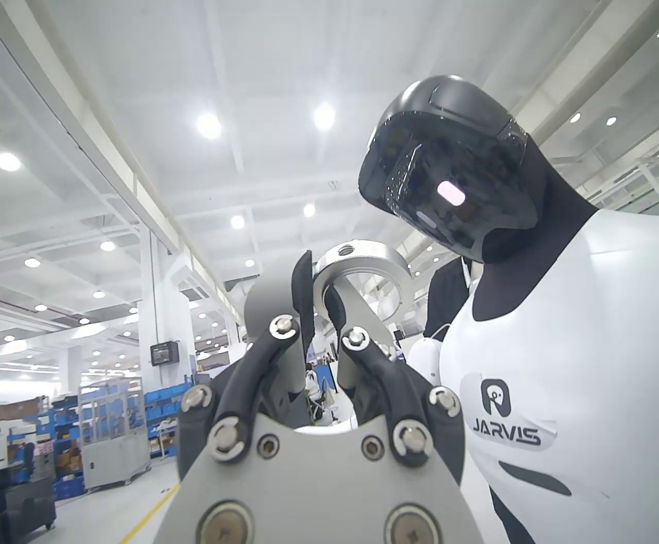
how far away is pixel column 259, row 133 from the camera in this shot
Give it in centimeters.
432.0 cm.
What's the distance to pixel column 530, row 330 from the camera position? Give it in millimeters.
209 mm from the camera.
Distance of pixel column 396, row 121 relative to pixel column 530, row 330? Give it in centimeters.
My estimate is 24.6 cm.
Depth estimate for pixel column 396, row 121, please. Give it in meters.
0.263 m from the camera.
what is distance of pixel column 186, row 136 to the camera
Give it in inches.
About 159.5 in.
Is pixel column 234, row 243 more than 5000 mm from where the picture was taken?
Yes
